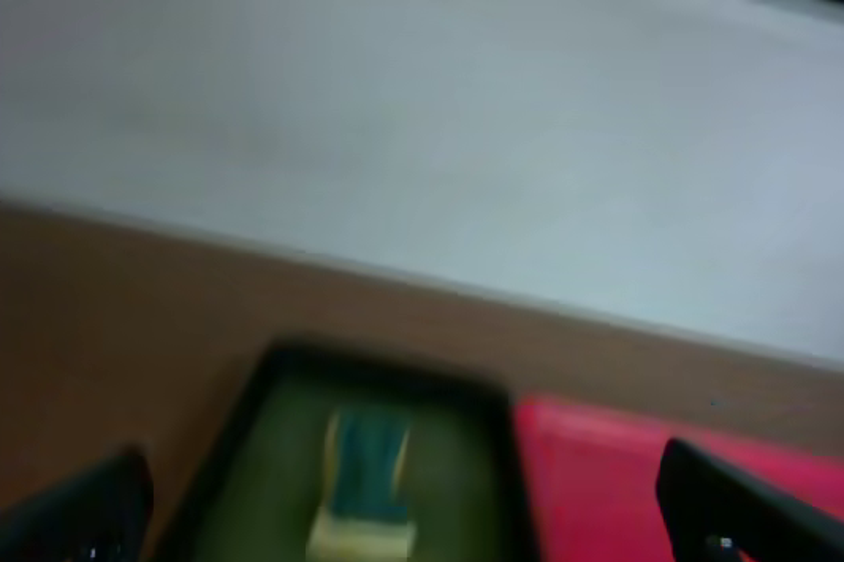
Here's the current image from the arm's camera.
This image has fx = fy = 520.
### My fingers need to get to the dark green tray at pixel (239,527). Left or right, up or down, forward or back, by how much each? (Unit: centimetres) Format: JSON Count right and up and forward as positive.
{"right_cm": -9.3, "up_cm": -17.3, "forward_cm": 12.5}

